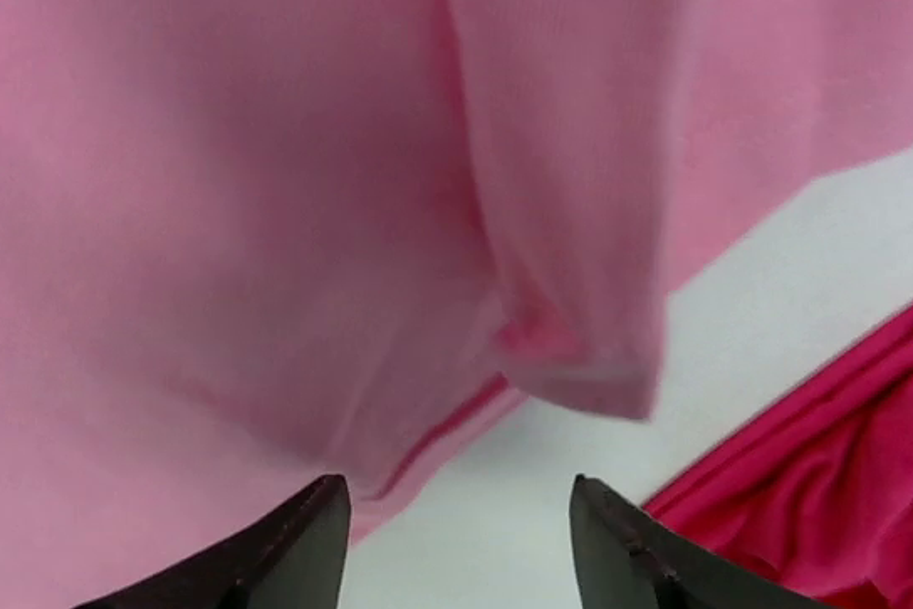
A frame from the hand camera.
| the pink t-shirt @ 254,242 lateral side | Left. |
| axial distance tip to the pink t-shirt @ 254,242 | 0.5 inches. |
